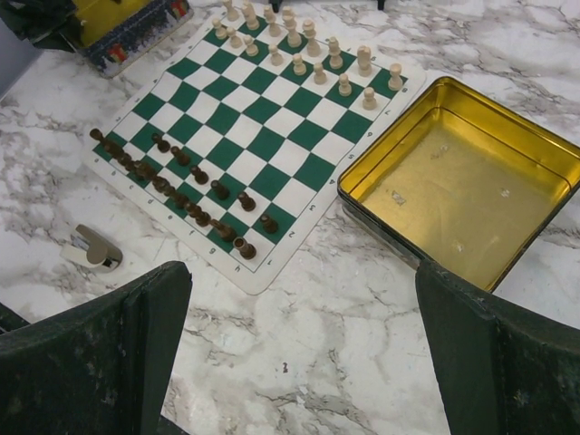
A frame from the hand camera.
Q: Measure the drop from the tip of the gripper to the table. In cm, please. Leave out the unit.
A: 24.4
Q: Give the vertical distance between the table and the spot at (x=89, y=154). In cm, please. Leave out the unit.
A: 0.0
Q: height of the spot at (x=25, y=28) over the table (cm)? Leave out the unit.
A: 10.6
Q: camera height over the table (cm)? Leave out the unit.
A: 38.6
